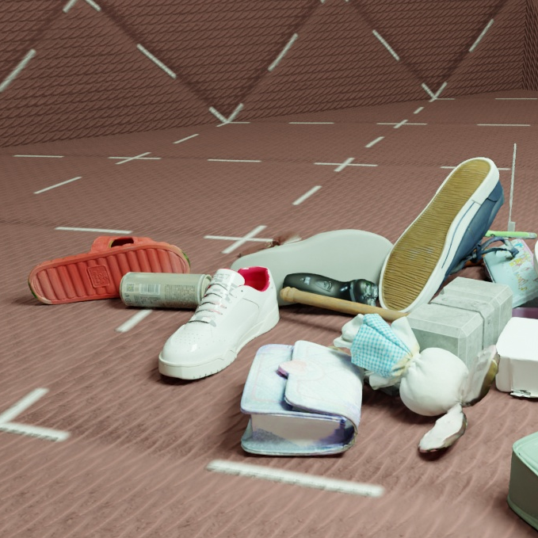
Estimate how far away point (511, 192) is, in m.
1.334
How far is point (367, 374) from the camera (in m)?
0.894
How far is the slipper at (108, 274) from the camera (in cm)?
116.5
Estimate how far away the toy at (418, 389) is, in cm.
80.9
